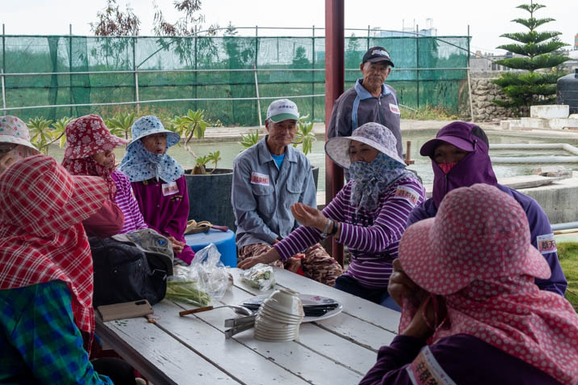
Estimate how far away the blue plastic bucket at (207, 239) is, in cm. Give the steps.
Opposite edges: (186, 243), (235, 244)
Actual span ≈ 27.8 cm
Span in pixels = √((235 - 186)² + (244 - 243)²) = 49 px
Focal length ≈ 680 px
Depth = focal length · actual span / span in pixels = 680 · 27.8 / 49 = 385.8 cm
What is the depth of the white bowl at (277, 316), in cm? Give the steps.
Opposite edges: (257, 316), (303, 318)
Actual span ≈ 13.3 cm
Span in pixels = √((303 - 257)² + (318 - 316)²) = 46 px
Depth = focal length · actual span / span in pixels = 680 · 13.3 / 46 = 196.6 cm
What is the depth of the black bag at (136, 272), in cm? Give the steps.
Opposite edges: (93, 267), (173, 267)
Actual span ≈ 26.9 cm
Span in pixels = 173 - 93 = 80 px
Depth = focal length · actual span / span in pixels = 680 · 26.9 / 80 = 228.7 cm
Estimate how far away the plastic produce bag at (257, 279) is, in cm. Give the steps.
Opposite edges: (240, 278), (275, 278)
Actual span ≈ 13.3 cm
Span in pixels = 275 - 240 = 35 px
Depth = focal length · actual span / span in pixels = 680 · 13.3 / 35 = 258.4 cm
